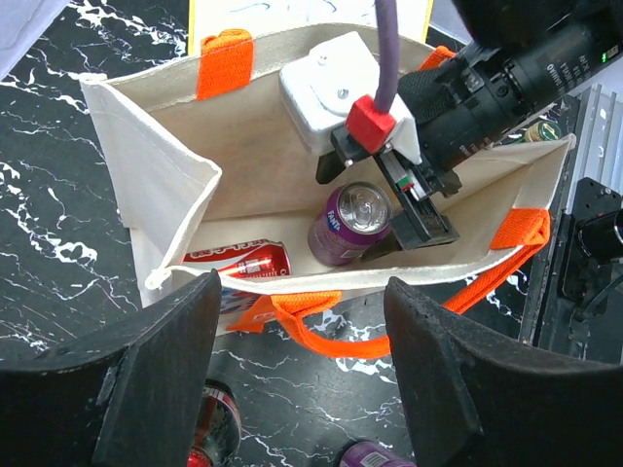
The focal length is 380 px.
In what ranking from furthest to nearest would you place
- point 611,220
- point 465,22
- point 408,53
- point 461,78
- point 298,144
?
point 611,220
point 298,144
point 408,53
point 461,78
point 465,22

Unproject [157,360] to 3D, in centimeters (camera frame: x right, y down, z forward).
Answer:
(-3.4, 2.9, 8.8)

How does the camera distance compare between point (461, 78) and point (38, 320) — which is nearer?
point (461, 78)

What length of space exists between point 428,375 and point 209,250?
1.038 feet

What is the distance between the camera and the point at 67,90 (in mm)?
454

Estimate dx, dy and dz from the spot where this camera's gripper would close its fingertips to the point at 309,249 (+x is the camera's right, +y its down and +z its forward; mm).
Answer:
(7, -3, 301)

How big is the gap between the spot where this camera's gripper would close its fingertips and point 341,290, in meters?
0.052

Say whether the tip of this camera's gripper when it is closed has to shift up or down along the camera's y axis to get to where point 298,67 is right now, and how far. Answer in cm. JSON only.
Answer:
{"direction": "up", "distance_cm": 9.6}

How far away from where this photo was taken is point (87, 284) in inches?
15.67

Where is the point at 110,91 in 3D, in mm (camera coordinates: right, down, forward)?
(-98, -73, 192)

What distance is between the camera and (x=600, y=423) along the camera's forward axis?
44 millimetres

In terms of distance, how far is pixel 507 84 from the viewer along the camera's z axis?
203 millimetres

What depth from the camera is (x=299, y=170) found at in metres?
0.383

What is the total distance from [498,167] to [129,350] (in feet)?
0.982

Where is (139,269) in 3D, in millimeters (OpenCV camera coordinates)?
(-177, 36, 408)

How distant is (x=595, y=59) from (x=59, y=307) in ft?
1.550

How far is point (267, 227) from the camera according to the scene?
1.469 ft

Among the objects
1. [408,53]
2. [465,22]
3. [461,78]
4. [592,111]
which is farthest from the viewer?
[592,111]

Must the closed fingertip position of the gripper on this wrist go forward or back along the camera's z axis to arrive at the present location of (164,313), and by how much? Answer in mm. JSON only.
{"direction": "back", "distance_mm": 49}

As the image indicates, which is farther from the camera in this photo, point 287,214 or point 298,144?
point 287,214

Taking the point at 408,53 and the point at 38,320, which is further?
the point at 38,320

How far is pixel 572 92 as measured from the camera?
64.1 centimetres

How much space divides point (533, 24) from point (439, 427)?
17.9cm

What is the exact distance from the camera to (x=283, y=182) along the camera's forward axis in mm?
398

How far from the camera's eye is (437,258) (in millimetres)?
337

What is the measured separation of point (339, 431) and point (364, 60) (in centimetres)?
37.1

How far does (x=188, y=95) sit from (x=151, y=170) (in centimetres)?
5.3
